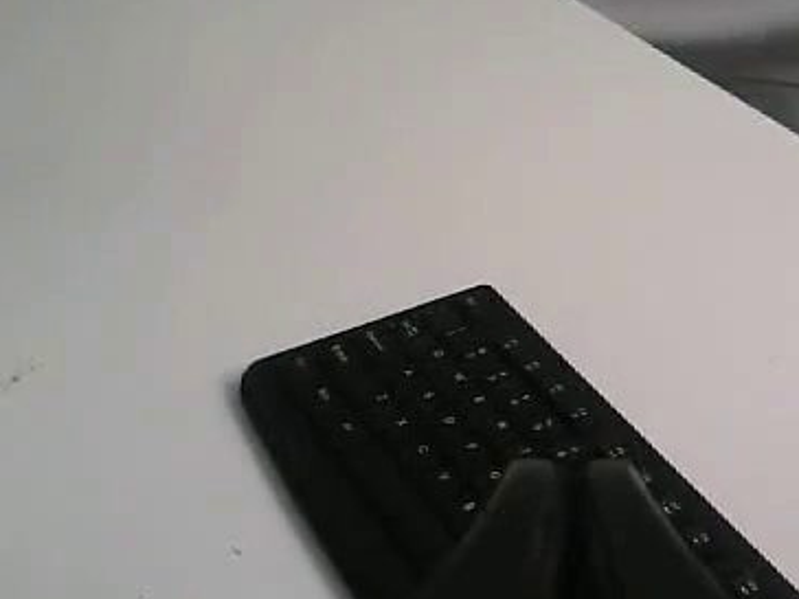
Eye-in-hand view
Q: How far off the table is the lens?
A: The camera is 354 millimetres above the table.
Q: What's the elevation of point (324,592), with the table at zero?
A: Measured up from the table, point (324,592) is at 0 millimetres.
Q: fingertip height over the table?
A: The fingertips are 256 millimetres off the table.
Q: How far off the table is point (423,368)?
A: Point (423,368) is 18 millimetres above the table.
